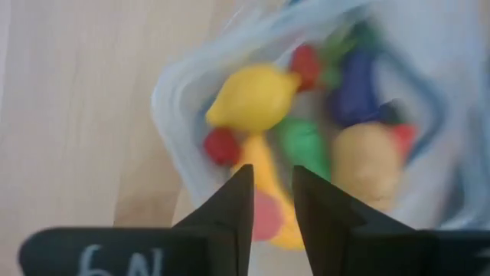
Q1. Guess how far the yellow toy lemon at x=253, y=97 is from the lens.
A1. ~15.5 cm

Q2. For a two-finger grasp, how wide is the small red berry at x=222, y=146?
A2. ~2.1 cm

